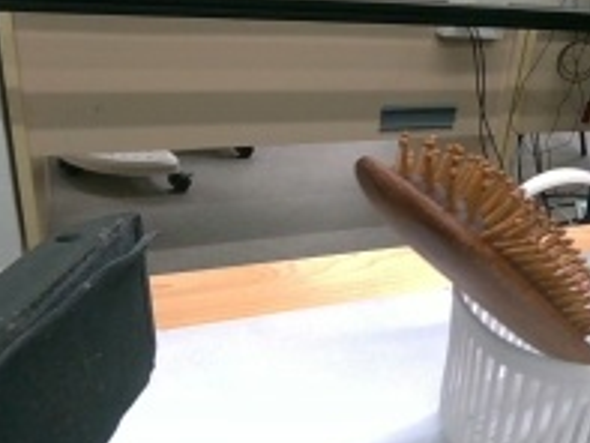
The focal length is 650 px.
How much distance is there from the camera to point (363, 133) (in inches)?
62.68

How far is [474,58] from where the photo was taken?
1551 mm

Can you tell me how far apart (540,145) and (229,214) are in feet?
2.980

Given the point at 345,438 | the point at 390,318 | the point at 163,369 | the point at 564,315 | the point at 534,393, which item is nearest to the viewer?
the point at 564,315

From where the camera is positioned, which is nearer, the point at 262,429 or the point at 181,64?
the point at 262,429

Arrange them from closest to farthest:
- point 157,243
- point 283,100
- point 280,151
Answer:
point 283,100 → point 157,243 → point 280,151

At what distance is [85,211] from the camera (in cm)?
185.5

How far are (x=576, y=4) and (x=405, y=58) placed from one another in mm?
487

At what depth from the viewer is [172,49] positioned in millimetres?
1366

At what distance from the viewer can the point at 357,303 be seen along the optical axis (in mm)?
455

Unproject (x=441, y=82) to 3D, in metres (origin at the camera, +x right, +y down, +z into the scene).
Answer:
(0.364, -0.345, 1.567)

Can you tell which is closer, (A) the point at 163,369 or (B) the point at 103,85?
(A) the point at 163,369

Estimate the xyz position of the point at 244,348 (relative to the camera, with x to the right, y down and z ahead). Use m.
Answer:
(-0.029, 0.077, 0.407)

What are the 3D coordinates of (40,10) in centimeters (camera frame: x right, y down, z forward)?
(-36.2, -30.5, 98.2)

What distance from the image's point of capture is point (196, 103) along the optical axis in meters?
1.445

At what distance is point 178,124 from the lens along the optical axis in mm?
1461

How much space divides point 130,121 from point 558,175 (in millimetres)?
1232

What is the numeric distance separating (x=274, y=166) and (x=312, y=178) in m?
0.147

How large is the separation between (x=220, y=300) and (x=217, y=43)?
3.304ft

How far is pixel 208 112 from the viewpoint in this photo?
1.463 metres

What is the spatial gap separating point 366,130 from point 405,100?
0.397 ft

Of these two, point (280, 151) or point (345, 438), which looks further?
point (280, 151)

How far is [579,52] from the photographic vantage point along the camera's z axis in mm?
1618
